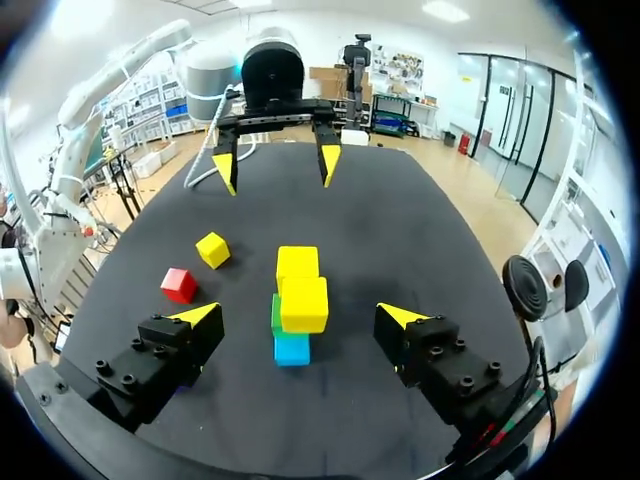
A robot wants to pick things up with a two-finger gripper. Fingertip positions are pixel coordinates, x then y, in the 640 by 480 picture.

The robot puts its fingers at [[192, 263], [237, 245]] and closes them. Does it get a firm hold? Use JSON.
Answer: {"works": true}

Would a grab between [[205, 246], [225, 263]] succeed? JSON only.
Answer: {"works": true}

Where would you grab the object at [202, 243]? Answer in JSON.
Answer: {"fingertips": [[197, 269], [231, 241]]}

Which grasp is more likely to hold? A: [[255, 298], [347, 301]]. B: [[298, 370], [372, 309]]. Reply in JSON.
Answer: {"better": "A", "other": "slips"}

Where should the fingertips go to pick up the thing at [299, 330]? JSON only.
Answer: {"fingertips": [[266, 300], [335, 300]]}

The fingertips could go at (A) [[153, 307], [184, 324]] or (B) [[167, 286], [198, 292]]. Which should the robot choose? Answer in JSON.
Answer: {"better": "B", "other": "misses"}

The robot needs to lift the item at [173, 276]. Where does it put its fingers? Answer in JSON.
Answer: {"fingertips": [[164, 307], [203, 276]]}

